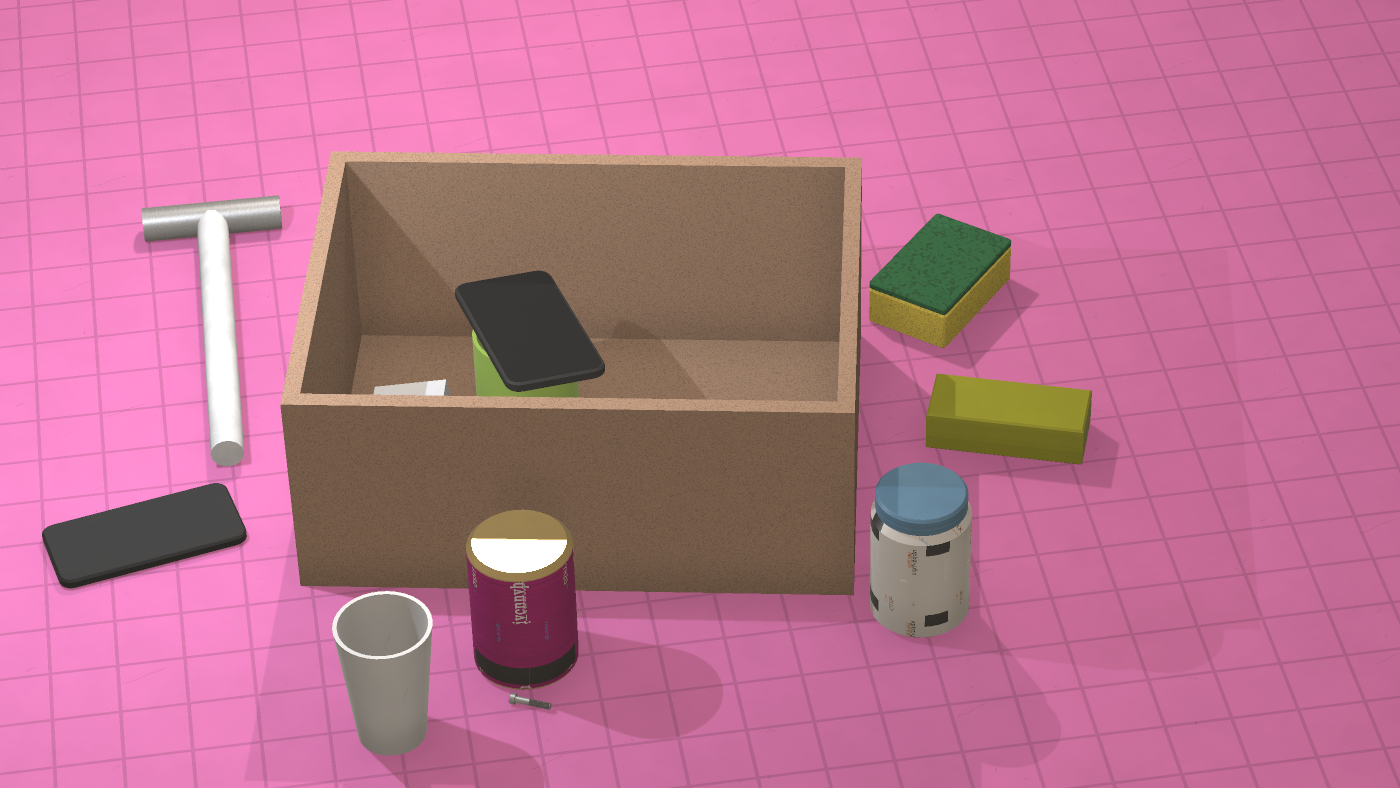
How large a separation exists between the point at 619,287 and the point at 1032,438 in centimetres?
34.4

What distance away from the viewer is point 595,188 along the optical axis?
3.034 m

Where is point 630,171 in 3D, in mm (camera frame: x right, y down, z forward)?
(-52, -167, 3022)

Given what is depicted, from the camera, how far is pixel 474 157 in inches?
119.25

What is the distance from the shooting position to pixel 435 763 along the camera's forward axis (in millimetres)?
2771

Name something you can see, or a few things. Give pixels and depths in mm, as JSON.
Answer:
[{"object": "can", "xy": [522, 599], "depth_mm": 2766}, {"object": "hammer", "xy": [217, 299], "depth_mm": 3136}]

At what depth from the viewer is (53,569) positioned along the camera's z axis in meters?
2.934

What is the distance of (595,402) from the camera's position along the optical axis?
2802 millimetres

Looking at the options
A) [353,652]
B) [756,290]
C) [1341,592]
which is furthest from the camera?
[756,290]

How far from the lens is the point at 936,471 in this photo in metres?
2.827

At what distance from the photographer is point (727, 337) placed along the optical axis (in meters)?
3.119

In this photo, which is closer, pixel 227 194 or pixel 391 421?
pixel 391 421

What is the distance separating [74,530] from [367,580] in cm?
22.6

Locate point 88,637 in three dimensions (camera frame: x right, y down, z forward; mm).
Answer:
(-436, 174, 2877)

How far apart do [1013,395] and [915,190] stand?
31.2 cm

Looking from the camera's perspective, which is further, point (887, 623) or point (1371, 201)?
point (1371, 201)

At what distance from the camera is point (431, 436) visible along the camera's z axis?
9.249 ft

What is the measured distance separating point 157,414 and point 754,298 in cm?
46.4
